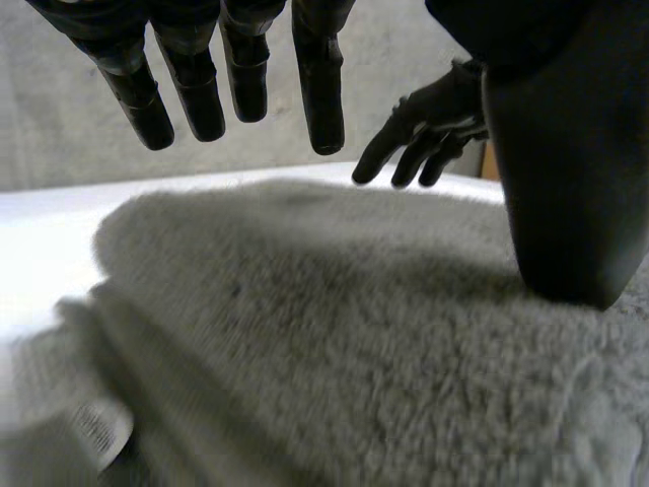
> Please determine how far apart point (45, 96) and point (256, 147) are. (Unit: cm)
Around 32.5cm.
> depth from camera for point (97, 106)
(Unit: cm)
The depth is 54.9cm.
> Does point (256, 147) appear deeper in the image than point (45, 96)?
Yep
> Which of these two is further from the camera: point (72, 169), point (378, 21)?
Point (378, 21) is deeper.
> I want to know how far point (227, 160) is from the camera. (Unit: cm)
That's 70.3cm.
